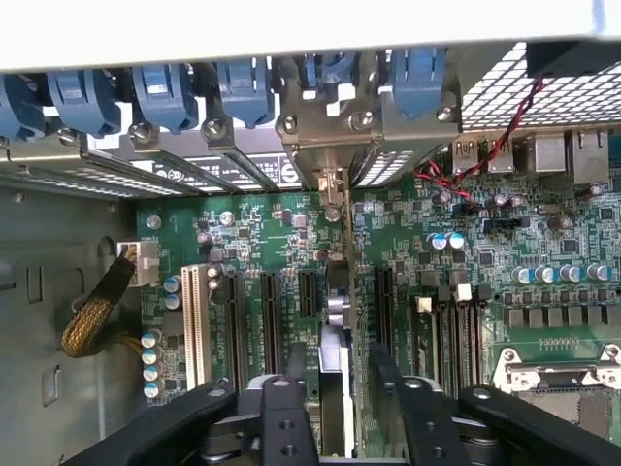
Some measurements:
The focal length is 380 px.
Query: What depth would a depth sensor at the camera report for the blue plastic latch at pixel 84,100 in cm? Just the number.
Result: 8.9
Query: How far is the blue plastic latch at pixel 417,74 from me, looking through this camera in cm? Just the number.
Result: 8.5
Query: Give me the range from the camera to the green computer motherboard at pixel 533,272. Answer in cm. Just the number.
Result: 20.5
